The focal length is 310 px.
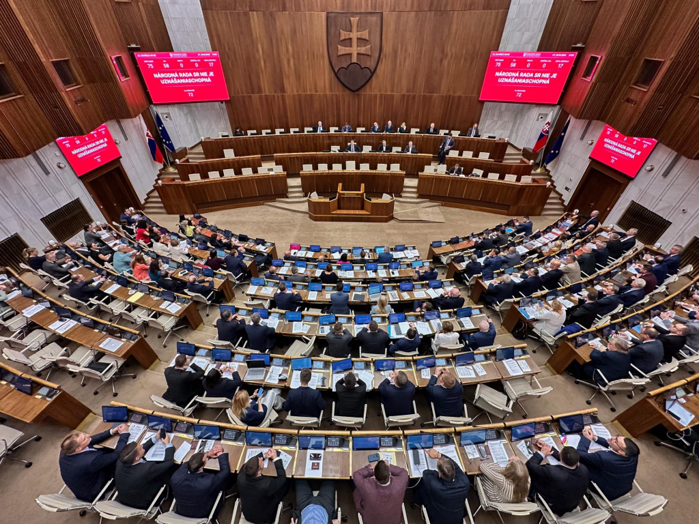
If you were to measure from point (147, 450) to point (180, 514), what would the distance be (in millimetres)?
988

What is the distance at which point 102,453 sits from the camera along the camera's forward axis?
413cm

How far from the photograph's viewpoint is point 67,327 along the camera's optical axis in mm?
6441

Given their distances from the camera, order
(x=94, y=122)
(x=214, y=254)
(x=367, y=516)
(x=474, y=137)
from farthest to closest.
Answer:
(x=474, y=137) > (x=94, y=122) > (x=214, y=254) > (x=367, y=516)

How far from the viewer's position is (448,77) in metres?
16.5

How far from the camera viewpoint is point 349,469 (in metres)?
4.26

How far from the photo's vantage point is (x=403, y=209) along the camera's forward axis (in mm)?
14516

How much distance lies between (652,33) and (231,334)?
1500 cm

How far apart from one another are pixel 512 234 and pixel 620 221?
13.9ft

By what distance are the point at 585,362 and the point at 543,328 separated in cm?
95

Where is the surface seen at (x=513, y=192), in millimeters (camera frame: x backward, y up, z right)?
(-13531, 2981, 7064)

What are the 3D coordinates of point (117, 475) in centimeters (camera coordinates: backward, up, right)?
(-389, -265, -287)

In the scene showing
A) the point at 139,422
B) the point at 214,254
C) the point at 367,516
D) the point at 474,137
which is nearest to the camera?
the point at 367,516

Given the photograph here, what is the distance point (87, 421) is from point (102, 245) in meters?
6.14

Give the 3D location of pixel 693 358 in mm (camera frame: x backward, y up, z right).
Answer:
(-5484, -1684, 5994)

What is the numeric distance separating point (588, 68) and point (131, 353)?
703 inches

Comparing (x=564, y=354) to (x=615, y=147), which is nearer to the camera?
(x=564, y=354)

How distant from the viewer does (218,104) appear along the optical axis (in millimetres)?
17672

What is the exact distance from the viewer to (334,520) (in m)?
3.77

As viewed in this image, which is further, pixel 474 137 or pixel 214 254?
pixel 474 137

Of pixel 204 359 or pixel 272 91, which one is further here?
pixel 272 91

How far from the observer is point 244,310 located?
7371mm

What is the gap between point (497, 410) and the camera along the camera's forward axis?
5.32 m
